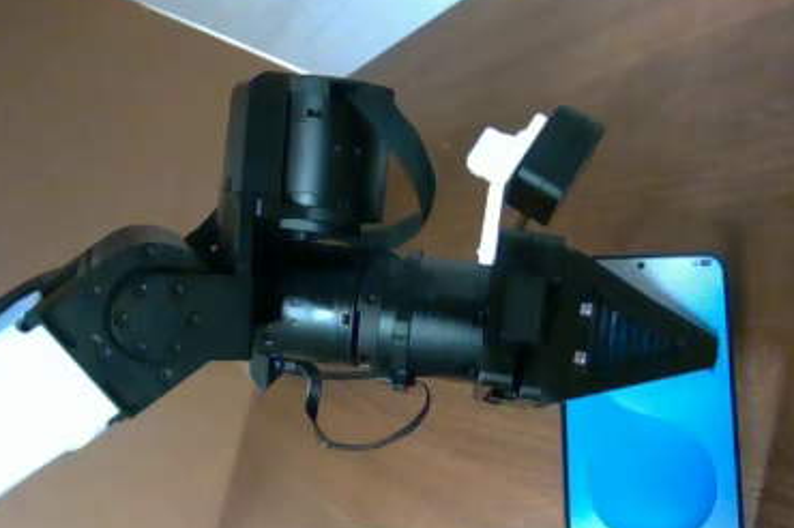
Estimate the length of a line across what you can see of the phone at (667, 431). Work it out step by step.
Real span ≈ 7.3 cm
Edge pixels: (563, 435), (736, 429)
Apparent span = √((736 - 563)² + (435 - 429)²) = 173 px
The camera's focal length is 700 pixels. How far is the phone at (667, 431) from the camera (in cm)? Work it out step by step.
Distance = focal length · real span / apparent span = 700 · 7.3 / 173 = 29.5 cm
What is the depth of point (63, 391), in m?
0.272
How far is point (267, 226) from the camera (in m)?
0.295
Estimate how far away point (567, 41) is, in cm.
51.7
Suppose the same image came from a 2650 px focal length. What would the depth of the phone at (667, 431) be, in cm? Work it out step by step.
Distance = focal length · real span / apparent span = 2650 · 7.3 / 173 = 111.8 cm
